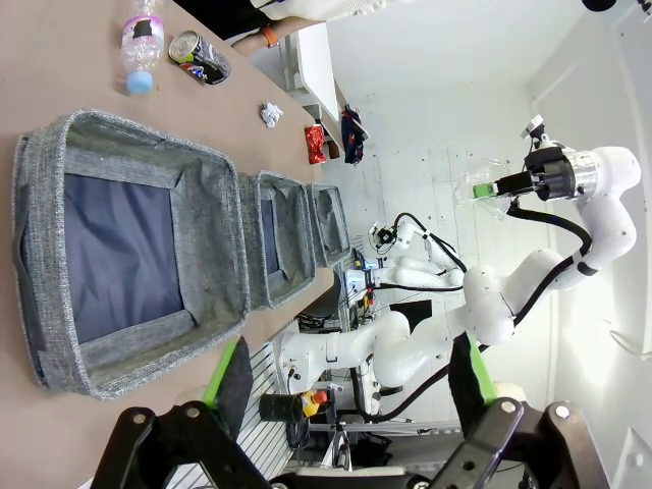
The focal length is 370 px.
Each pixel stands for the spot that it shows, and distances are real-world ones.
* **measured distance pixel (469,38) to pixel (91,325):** 326.5 cm.
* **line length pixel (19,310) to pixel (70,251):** 8.2 cm.
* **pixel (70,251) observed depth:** 28.7 cm.
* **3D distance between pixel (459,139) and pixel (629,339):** 258.6 cm.
